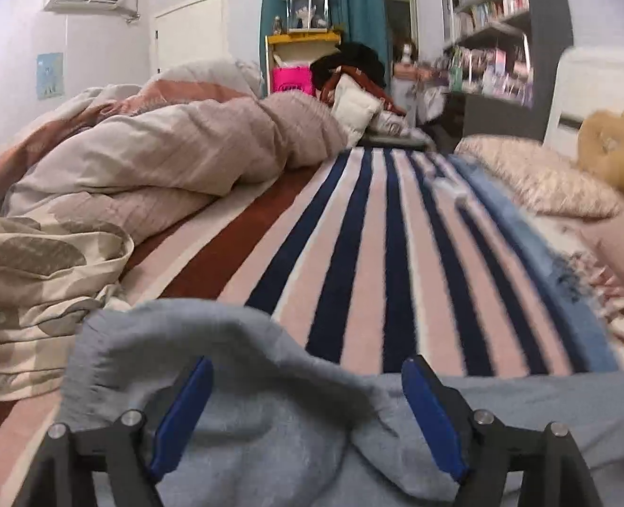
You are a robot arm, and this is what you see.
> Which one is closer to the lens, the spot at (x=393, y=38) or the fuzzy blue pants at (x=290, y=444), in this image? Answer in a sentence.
From the camera's viewpoint, the closer of the spot at (x=393, y=38) and the fuzzy blue pants at (x=290, y=444) is the fuzzy blue pants at (x=290, y=444).
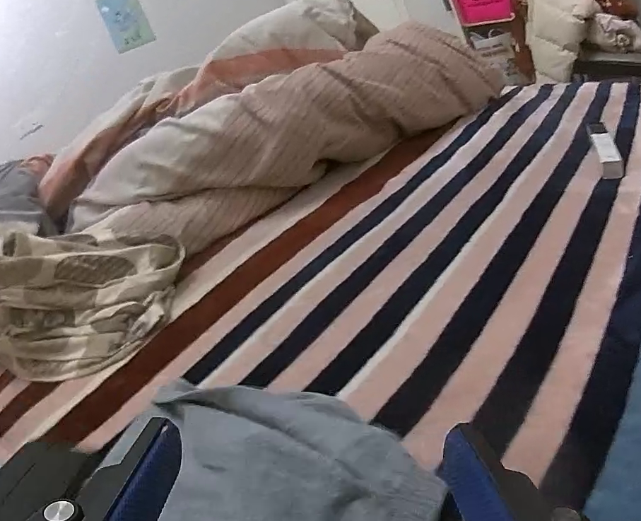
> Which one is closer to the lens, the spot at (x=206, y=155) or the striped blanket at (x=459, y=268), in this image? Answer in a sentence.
From the camera's viewpoint, the closer of the spot at (x=206, y=155) and the striped blanket at (x=459, y=268) is the striped blanket at (x=459, y=268).
